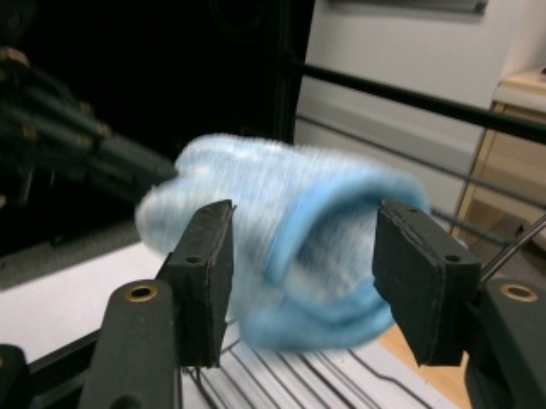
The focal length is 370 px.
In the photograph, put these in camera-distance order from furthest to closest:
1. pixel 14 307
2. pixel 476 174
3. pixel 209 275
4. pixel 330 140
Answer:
pixel 330 140, pixel 476 174, pixel 14 307, pixel 209 275

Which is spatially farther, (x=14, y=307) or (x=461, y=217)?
(x=461, y=217)

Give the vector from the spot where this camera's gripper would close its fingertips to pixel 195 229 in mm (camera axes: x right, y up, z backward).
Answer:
(-26, 1, 27)

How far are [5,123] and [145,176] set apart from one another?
0.061 meters

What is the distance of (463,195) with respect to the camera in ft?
4.434

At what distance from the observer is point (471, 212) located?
1.414 m

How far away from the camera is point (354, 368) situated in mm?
399

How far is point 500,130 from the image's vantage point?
901mm

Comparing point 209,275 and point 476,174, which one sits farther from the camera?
point 476,174

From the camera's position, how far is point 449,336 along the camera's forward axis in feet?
0.242

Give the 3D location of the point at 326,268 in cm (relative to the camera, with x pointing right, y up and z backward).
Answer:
(2.3, -2.8, -16.0)

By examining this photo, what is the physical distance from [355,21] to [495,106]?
61.0cm

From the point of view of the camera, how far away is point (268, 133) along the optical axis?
1539 mm

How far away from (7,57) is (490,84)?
1.293 meters

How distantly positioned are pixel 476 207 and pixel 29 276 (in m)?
1.662

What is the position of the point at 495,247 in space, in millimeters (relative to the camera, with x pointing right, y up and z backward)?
(967, -189, -1603)

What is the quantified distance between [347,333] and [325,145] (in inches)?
64.10

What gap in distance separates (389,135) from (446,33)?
415 millimetres

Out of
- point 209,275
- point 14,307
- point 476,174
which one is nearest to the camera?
point 209,275

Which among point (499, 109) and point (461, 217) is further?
point (461, 217)

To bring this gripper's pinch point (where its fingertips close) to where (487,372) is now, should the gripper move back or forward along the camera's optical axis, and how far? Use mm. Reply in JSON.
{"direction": "back", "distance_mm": 47}

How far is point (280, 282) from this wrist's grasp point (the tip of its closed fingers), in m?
0.046

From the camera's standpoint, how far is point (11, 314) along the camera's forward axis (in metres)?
0.443

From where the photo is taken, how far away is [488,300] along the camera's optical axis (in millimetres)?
64

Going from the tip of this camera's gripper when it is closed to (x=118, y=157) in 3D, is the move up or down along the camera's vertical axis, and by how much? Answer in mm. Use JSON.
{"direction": "up", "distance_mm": 29}

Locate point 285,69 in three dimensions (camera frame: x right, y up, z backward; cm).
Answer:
(4.8, 51.3, -140.0)

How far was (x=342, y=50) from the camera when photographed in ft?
4.964
